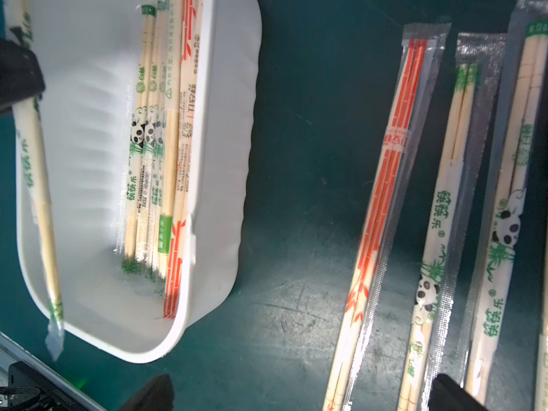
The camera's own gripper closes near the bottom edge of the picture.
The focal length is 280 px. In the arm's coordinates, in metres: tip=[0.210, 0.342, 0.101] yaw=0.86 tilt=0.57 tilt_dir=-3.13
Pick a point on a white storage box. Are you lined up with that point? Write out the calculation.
White storage box: at (87, 34)
Where the gripper would land: (351, 321)
Error right in the picture ≈ -0.197 m
Error up in the picture ≈ 0.189 m
Picture right, in the arm's axes = (cos(yaw), sin(yaw)) = (cos(0.86), sin(0.86)) = (0.652, 0.758)
Picture up, in the arm's axes = (-sin(yaw), cos(yaw)) = (-0.758, 0.652)
Move = error right × picture right + error up × picture up = -0.197 × (0.652, 0.758) + 0.189 × (-0.758, 0.652) = (-0.272, -0.026) m
New position = tip + move = (0.210, 0.342) + (-0.272, -0.026) = (-0.062, 0.316) m
Distance to move = √((-0.272)² + (-0.026)²) = 0.273 m
Lined up (within 0.02 m)? 0.273 ≥ 0.02, so no
